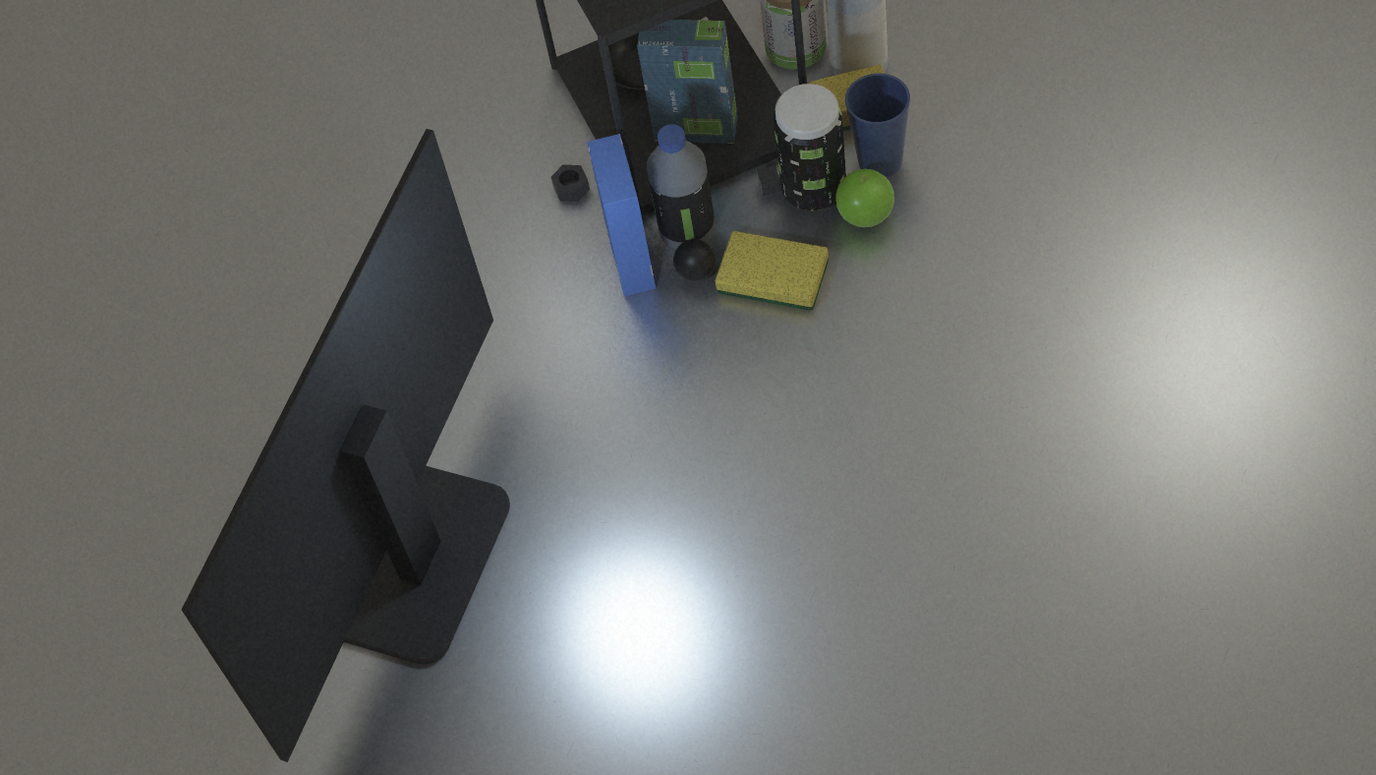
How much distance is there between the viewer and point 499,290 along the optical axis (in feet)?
8.47

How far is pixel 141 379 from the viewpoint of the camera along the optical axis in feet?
8.42

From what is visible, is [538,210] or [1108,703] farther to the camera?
[538,210]

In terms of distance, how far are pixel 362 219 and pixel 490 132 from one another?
0.19 metres

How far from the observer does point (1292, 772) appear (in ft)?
7.15

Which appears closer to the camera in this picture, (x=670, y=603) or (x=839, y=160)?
(x=670, y=603)

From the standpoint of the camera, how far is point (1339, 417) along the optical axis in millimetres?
2382

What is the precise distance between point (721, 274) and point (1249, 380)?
592 millimetres

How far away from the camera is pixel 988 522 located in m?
2.36

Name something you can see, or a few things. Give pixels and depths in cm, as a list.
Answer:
- bottle (680, 189): 248.7 cm
- jar (809, 146): 248.6 cm

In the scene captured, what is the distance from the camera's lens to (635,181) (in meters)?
2.56

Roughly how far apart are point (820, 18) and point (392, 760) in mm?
1008

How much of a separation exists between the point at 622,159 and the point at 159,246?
0.61 metres

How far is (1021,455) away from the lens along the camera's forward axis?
7.863ft

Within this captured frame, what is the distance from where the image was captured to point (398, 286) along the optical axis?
2.20m

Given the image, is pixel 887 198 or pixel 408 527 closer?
pixel 408 527

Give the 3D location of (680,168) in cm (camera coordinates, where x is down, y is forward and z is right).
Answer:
(-24.2, 247.4, -0.8)

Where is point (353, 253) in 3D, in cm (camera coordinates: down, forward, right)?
(-15.8, 263.2, -39.3)
